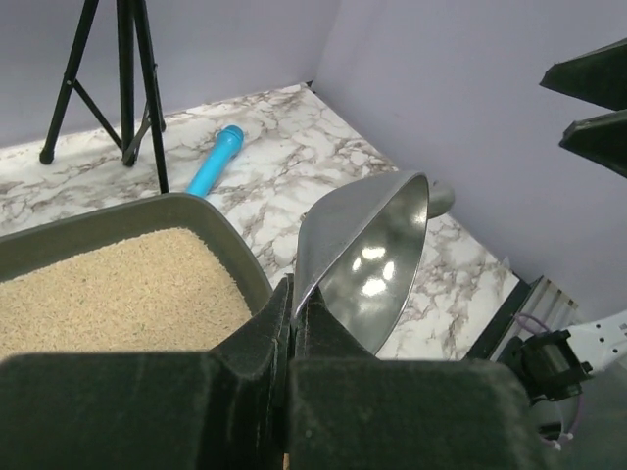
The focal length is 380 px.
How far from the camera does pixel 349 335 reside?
3.59 inches

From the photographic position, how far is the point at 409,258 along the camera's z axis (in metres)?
0.21

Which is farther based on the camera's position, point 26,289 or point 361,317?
point 26,289

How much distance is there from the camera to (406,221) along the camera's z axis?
20.7 cm

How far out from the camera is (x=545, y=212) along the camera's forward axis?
776 mm

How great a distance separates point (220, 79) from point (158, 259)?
440mm

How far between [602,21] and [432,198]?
615 mm

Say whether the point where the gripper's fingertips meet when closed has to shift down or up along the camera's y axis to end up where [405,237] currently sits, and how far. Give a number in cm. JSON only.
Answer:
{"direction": "up", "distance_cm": 2.0}

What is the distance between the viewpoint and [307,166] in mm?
801

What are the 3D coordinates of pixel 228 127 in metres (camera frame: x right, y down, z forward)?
(-0.166, -0.212, 0.726)

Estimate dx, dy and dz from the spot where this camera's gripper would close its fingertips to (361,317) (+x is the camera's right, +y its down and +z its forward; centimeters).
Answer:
(2.8, 1.8, 3.4)

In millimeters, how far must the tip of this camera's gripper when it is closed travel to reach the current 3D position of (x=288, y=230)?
534

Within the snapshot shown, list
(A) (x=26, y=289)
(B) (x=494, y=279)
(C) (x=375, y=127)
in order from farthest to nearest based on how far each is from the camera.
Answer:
(C) (x=375, y=127) > (B) (x=494, y=279) > (A) (x=26, y=289)

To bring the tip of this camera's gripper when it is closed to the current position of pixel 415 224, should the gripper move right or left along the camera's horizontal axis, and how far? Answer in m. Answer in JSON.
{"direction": "right", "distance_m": 0.061}

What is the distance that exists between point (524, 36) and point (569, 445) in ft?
2.28

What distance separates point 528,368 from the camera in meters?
0.55

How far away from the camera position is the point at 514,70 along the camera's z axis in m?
0.71

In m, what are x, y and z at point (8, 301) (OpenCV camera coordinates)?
(-0.370, 0.074, 0.456)

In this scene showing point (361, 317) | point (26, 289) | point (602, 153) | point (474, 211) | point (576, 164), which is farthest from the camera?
point (474, 211)

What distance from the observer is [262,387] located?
0.05 m

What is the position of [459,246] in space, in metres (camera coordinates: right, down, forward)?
(0.306, 0.014, 0.814)

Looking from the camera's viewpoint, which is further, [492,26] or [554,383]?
[492,26]

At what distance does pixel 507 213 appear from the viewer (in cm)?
82.6

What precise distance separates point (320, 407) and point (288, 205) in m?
0.69

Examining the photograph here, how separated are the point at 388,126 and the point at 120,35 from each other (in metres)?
0.63

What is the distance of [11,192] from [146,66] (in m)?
0.28
